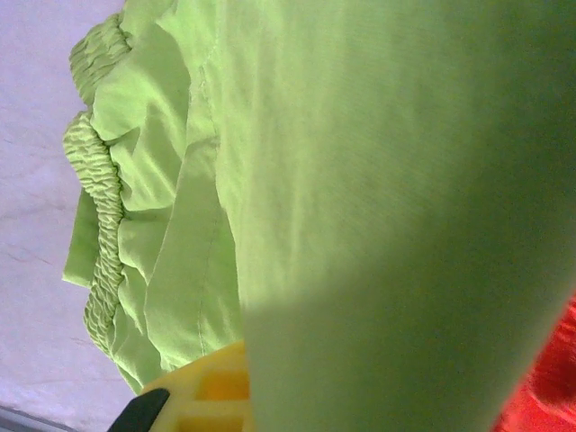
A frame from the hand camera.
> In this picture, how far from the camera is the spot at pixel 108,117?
170 mm
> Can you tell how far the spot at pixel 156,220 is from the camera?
179 mm
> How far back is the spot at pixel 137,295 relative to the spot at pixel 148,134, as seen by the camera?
29 mm
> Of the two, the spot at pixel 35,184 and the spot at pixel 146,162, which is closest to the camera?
the spot at pixel 146,162
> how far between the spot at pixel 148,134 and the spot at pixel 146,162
13 mm
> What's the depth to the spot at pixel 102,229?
202 mm
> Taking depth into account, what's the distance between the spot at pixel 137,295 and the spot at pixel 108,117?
91 mm
